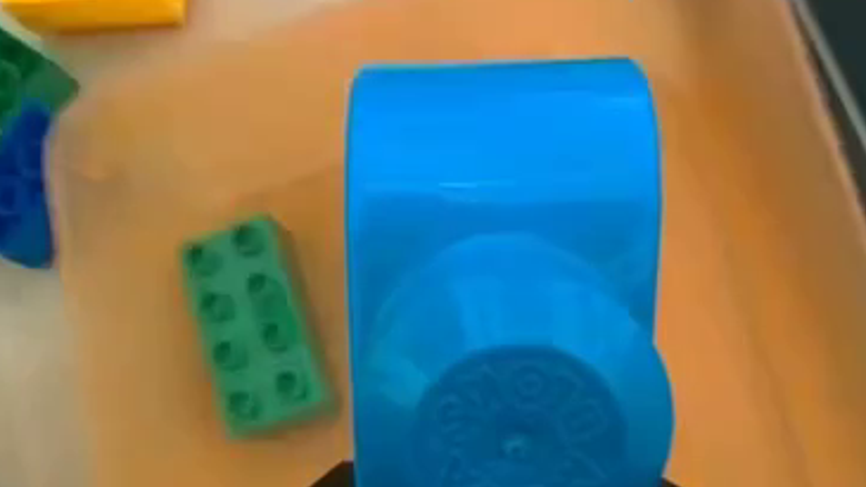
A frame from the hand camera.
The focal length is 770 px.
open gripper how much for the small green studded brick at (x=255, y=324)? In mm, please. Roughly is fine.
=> approx. 35 millimeters
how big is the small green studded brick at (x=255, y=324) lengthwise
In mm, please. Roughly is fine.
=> approx. 64 millimeters
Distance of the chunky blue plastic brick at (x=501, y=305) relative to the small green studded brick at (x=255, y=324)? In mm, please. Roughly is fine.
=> approx. 169 millimeters
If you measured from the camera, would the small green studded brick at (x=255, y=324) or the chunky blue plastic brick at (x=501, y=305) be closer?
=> the chunky blue plastic brick
